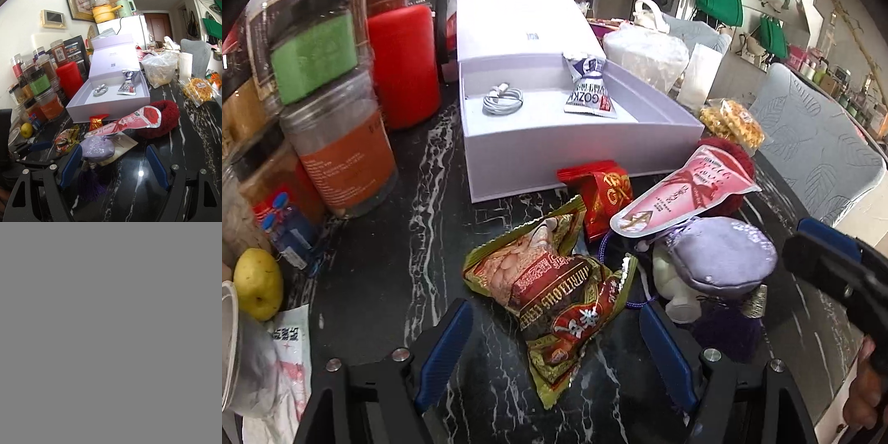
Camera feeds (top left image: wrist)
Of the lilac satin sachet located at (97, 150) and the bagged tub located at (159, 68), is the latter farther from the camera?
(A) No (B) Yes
(B)
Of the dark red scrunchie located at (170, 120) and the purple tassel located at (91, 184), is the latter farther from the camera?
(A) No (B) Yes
(A)
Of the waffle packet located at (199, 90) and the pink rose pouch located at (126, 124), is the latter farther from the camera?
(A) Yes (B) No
(B)
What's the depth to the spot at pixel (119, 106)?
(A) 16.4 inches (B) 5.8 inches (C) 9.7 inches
(C)
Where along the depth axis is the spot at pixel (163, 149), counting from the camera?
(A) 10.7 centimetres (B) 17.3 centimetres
(B)
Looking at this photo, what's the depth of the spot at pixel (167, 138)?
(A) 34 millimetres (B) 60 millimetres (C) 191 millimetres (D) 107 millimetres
(C)
